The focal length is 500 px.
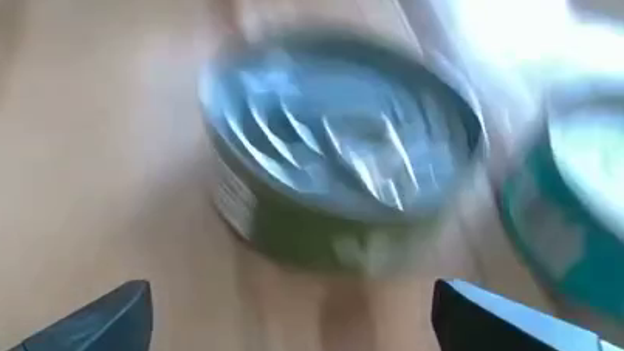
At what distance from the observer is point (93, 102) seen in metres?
0.187

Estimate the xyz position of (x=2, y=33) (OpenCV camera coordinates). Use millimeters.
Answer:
(-133, -62, 207)

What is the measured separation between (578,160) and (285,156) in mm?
91

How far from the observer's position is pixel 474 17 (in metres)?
0.296

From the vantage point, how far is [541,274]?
0.567 feet

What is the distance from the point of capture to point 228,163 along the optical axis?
0.474ft

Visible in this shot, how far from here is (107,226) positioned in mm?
150

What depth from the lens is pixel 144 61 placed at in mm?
212

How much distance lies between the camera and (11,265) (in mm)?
133

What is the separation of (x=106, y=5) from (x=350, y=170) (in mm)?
162

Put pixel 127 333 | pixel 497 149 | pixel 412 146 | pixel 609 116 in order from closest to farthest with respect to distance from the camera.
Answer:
pixel 127 333, pixel 412 146, pixel 609 116, pixel 497 149

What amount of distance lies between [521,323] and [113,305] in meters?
0.069

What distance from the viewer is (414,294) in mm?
157

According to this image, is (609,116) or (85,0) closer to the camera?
(609,116)

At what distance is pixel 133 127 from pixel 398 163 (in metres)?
0.097

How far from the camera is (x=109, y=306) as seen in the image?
0.083 meters

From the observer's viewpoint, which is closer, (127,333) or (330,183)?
(127,333)

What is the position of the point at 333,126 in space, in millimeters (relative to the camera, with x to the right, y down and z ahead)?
(6, -15, 160)

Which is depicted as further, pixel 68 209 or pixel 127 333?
pixel 68 209

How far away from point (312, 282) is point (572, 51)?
21.6 centimetres

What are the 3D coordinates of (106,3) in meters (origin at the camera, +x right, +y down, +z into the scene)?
(-0.099, -0.082, 0.238)

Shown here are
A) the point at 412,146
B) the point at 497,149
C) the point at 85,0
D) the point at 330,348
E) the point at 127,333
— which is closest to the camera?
the point at 127,333
